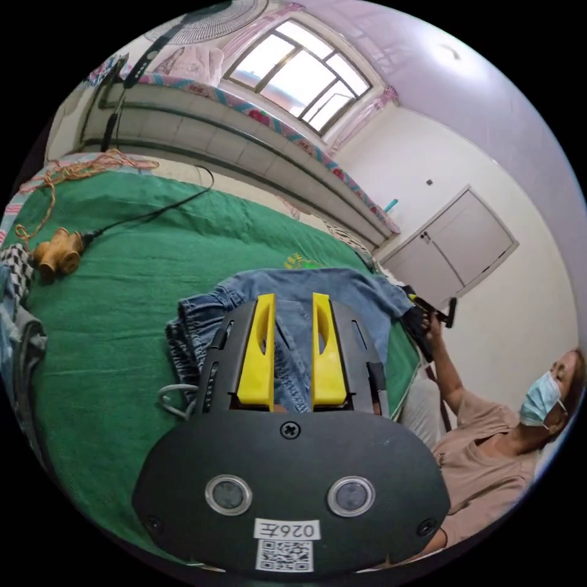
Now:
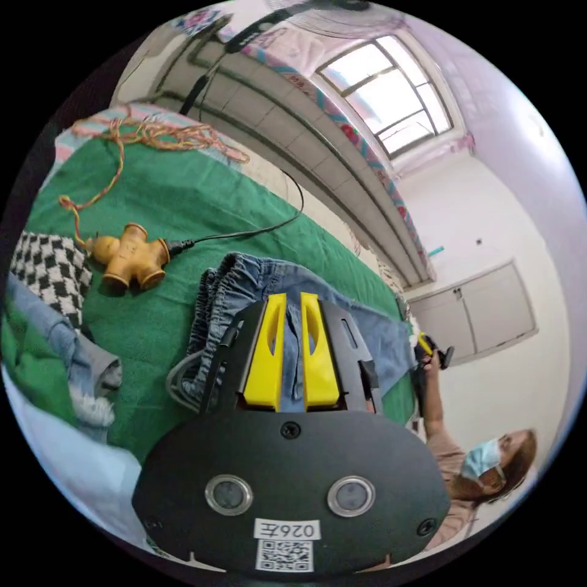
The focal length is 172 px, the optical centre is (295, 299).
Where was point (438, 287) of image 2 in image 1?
[405, 238]
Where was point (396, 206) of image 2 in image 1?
[331, 171]
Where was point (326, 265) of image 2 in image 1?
[249, 226]
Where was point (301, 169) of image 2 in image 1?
[226, 166]
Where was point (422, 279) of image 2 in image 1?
[387, 235]
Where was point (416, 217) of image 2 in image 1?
[362, 181]
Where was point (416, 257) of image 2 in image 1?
[371, 215]
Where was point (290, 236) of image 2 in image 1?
[199, 207]
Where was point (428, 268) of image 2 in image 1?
[387, 222]
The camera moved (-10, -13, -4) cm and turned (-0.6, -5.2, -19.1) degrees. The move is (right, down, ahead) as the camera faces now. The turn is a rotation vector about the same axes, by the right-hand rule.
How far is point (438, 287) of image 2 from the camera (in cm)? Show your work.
In image 1: (405, 238)
Lens distortion: too large to triangulate
Depth by eye ≈ 208.6 cm
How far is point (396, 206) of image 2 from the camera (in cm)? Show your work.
In image 1: (331, 171)
Lens distortion: too large to triangulate
Depth by eye ≈ 113.0 cm
